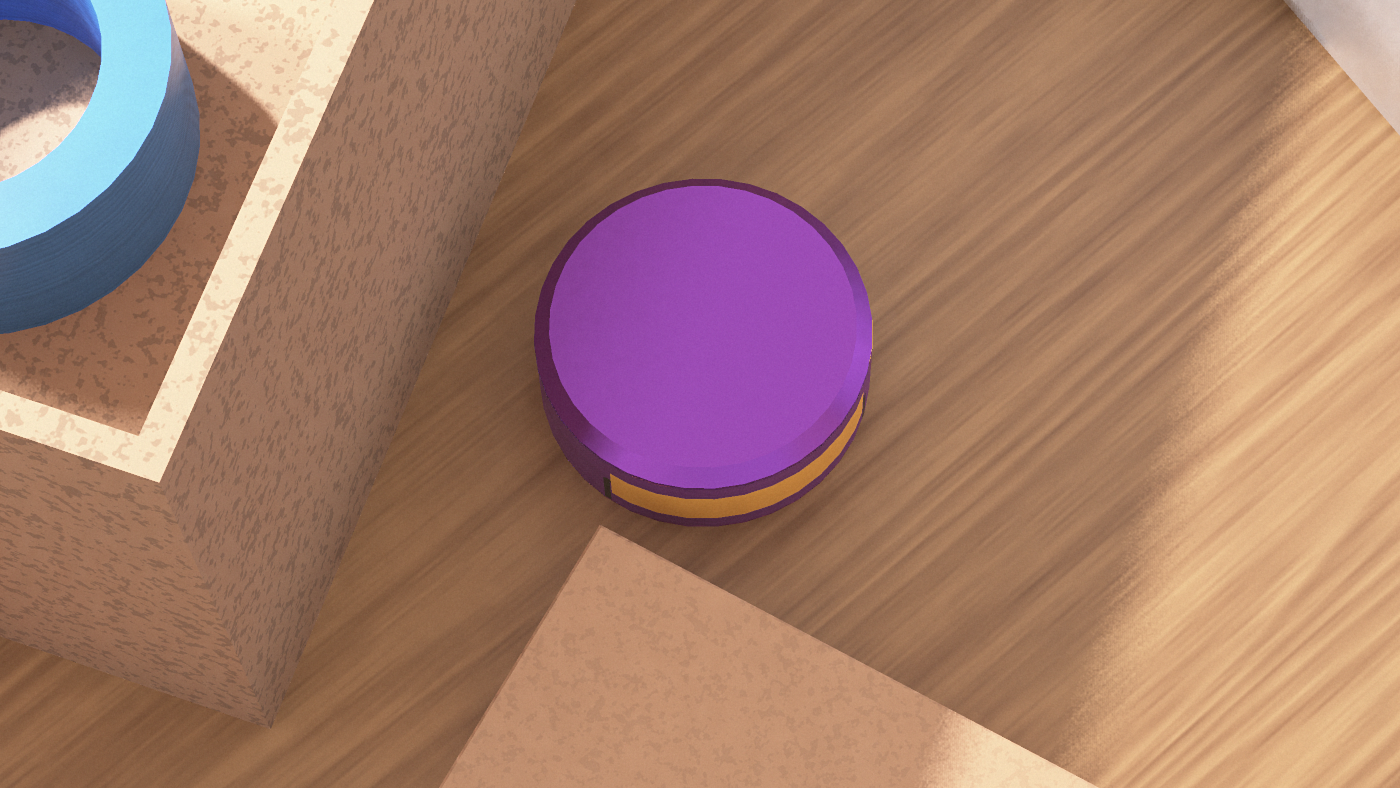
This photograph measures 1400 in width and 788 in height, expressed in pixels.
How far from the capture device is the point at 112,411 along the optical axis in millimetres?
875

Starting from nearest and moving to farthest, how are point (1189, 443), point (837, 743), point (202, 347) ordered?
point (202, 347), point (837, 743), point (1189, 443)

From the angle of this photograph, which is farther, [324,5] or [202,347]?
[324,5]

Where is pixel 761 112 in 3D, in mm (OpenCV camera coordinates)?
(16, -75, 909)

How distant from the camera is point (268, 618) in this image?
0.808 metres

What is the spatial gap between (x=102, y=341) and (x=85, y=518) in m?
0.159

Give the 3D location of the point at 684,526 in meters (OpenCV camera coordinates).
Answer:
(-0.004, 0.034, 0.864)

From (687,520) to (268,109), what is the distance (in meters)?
0.165

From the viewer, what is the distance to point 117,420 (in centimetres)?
87.4

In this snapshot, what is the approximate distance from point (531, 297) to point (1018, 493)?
13.7cm

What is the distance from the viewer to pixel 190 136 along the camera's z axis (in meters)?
0.892

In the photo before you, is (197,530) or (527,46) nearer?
(197,530)

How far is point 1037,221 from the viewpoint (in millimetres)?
895

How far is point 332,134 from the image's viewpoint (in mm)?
732

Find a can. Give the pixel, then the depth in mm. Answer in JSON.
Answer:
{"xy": [704, 351], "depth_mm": 844}

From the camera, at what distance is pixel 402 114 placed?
0.783 m

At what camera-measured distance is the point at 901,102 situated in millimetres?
910

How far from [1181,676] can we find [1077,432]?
7.0 centimetres
